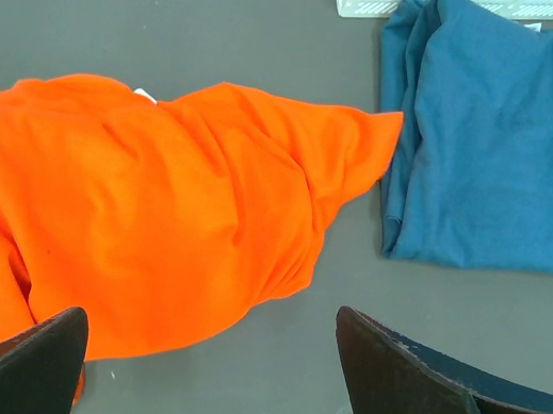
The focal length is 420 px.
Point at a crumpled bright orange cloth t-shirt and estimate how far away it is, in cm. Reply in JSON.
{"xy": [127, 212], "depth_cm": 28.1}
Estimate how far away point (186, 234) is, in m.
0.293
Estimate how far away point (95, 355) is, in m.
0.269
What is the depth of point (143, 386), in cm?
31.4
